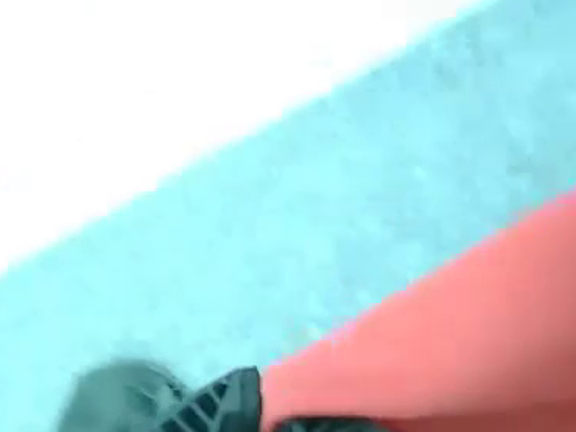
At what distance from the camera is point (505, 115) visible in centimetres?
37.9

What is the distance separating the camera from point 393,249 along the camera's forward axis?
14.48 inches

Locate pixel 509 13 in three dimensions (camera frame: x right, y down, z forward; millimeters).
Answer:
(124, -113, 403)

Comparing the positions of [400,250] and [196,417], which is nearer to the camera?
[196,417]

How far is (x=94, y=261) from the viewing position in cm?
43.1

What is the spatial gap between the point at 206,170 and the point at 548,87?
19.8cm

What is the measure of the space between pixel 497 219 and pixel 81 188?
284 mm

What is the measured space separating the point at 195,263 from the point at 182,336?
0.143 ft

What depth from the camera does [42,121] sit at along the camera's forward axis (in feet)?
1.58

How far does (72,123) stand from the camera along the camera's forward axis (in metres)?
0.48

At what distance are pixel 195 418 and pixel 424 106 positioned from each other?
0.32 meters

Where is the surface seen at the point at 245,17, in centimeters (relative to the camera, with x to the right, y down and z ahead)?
(-2.7, -12.4, 45.3)

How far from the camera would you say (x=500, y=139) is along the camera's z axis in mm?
375

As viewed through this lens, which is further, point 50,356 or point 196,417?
point 50,356

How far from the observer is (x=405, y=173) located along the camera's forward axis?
15.09 inches

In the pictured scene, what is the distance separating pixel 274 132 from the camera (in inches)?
16.77

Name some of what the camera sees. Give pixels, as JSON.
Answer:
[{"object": "dark green garment", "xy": [105, 414]}, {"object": "shirt", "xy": [558, 358]}]
